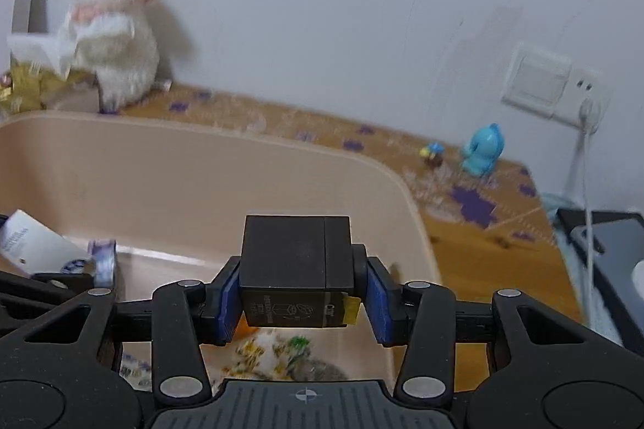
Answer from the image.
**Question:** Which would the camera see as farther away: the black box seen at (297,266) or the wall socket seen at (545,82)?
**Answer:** wall socket

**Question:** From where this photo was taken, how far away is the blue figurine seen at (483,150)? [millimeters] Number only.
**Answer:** 501

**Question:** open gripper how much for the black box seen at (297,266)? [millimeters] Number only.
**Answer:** 36

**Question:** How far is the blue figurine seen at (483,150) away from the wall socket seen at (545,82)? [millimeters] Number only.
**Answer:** 148

